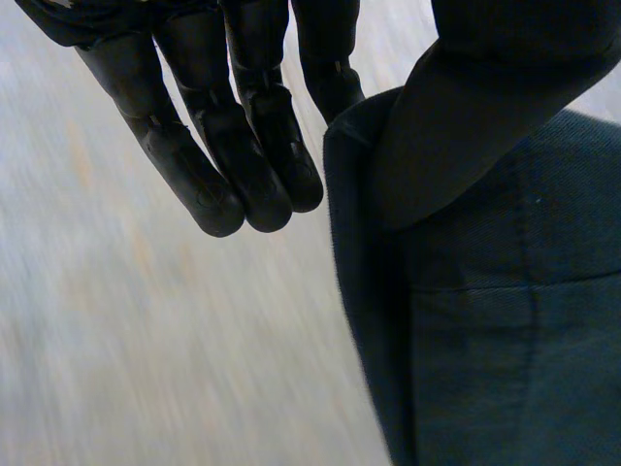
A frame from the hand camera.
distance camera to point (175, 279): 20 inches
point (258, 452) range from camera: 20 inches
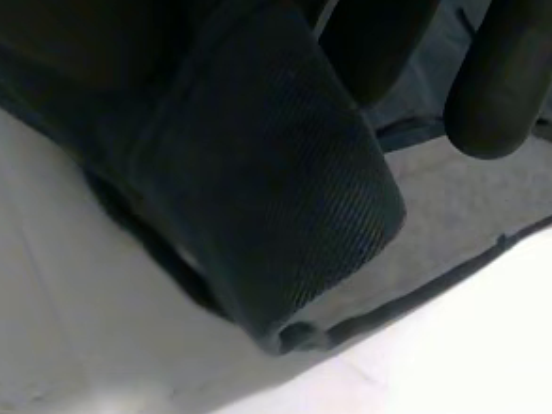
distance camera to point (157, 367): 5 inches
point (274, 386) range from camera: 6 inches
